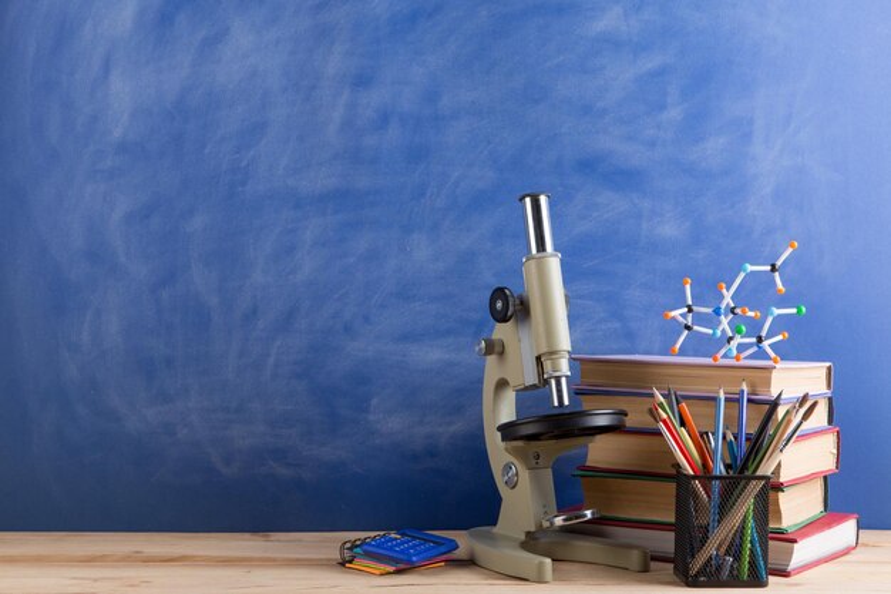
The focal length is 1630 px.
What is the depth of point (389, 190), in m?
1.614
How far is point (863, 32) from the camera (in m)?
1.604
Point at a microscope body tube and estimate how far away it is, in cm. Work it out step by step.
Position in the image: (547, 298)
Endpoints: (533, 194), (560, 405)
Size in pixels = sqrt((560 - 533)**2 + (405 - 194)**2) = 213 px
Actual size ~ 18.3 cm
Depth = focal length * actual size / size in pixels = 1630 * 18.3 / 213 = 140.0 cm
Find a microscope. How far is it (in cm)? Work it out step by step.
Position in the image: (537, 436)
Endpoints: (525, 194), (545, 579)
Size in pixels = sqrt((545 - 525)**2 + (579 - 194)**2) = 386 px
Actual size ~ 33.5 cm
Depth = focal length * actual size / size in pixels = 1630 * 33.5 / 386 = 141.5 cm
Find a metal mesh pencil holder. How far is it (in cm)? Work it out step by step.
Position in the image: (722, 530)
Endpoints: (722, 475), (722, 586)
Size in pixels = 586 - 475 = 111 px
Actual size ~ 9.1 cm
Depth = focal length * actual size / size in pixels = 1630 * 9.1 / 111 = 133.6 cm
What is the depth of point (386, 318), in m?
1.612
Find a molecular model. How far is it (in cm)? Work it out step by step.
Position in the image: (735, 311)
Endpoints: (671, 349), (803, 305)
Size in pixels = sqrt((803 - 671)**2 + (349 - 305)**2) = 139 px
Actual size ~ 12.7 cm
Depth = focal length * actual size / size in pixels = 1630 * 12.7 / 139 = 148.9 cm
